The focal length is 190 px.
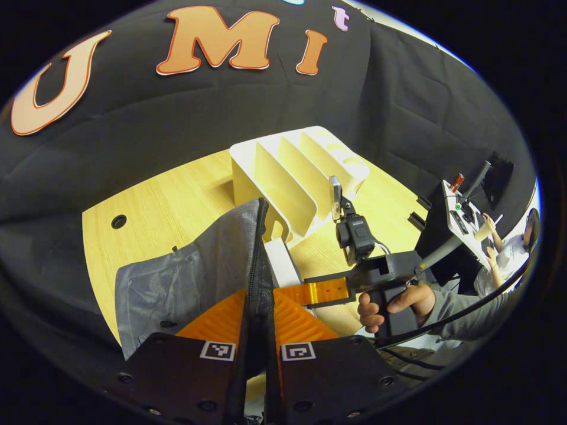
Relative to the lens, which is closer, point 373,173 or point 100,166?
point 100,166

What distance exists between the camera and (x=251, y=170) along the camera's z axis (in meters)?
0.48

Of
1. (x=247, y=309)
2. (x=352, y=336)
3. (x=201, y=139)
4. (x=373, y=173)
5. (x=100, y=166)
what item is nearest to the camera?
(x=352, y=336)

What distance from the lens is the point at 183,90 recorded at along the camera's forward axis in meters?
0.37

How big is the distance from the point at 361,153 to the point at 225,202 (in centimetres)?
88.9

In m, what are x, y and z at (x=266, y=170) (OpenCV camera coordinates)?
(-0.041, -0.117, 0.455)

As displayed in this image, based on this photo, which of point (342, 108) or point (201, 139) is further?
point (342, 108)

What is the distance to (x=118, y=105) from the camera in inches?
10.12

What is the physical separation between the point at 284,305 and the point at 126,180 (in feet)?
2.07

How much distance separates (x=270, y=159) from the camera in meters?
0.42

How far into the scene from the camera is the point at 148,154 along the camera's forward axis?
1.459 feet

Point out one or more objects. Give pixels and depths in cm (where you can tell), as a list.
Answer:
- person (504,248)
- grey schoolbag (185,277): 31.9 cm
- white bookshelf (292,177): 39.6 cm
- wooden table (156,206): 45.8 cm

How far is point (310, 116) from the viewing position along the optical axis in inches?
29.11

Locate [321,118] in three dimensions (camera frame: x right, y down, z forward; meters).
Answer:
(0.186, -0.483, 0.753)

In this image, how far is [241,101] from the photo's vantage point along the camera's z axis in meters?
0.54

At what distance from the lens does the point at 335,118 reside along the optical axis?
0.76m

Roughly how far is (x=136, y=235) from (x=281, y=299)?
0.47 meters

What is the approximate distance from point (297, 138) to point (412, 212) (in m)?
0.51
